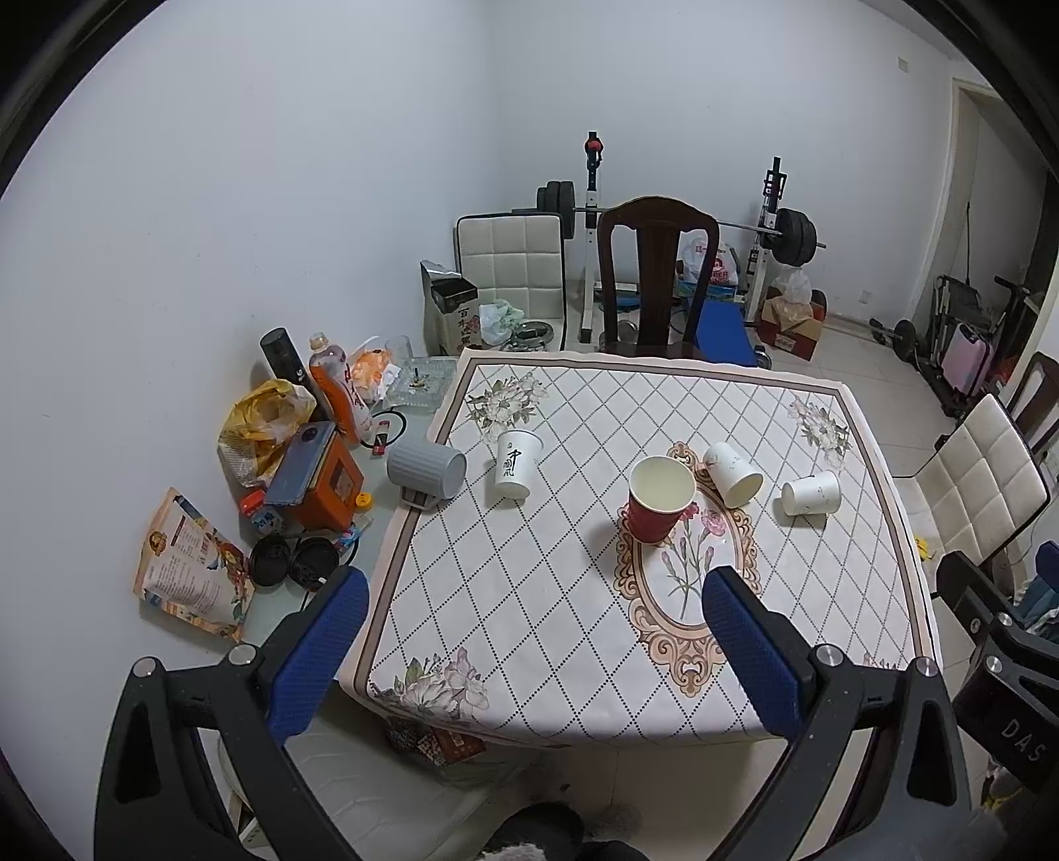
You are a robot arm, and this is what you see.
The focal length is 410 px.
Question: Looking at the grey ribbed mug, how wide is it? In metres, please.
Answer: 0.119m

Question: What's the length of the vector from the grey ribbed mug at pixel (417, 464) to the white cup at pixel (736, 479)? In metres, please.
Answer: 0.465m

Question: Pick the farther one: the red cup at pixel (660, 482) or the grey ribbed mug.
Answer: The grey ribbed mug

